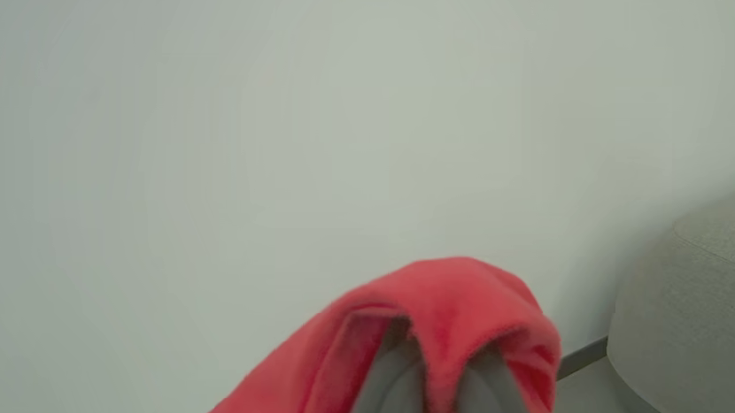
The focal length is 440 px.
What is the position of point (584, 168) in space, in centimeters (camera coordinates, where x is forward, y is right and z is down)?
(50.3, 27.1, -4.9)

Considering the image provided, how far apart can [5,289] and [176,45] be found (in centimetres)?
21.7

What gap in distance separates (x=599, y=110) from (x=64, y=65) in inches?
19.66

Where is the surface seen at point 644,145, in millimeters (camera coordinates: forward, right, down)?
(527, 371, -84)

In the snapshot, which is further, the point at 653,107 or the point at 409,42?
the point at 653,107

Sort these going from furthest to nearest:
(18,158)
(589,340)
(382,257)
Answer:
(589,340)
(382,257)
(18,158)

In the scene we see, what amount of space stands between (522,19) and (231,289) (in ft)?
1.217

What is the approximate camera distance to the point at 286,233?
0.404 meters

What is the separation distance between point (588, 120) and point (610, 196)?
0.423ft

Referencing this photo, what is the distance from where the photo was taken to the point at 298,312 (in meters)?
0.438

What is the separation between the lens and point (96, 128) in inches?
12.95

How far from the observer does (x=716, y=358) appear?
37.7 cm

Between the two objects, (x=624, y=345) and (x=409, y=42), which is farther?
(x=624, y=345)

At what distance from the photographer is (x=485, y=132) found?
0.436 meters

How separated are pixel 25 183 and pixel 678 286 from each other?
23.27 inches

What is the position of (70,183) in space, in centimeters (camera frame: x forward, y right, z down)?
(33.6, -20.7, -1.6)

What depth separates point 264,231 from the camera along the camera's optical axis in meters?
0.397

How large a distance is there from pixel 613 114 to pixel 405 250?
0.307 metres

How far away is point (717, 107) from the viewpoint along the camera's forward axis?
0.549 m

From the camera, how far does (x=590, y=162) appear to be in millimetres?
503

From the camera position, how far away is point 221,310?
1.344 ft

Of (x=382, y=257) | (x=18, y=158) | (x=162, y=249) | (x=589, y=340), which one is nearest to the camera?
(x=18, y=158)
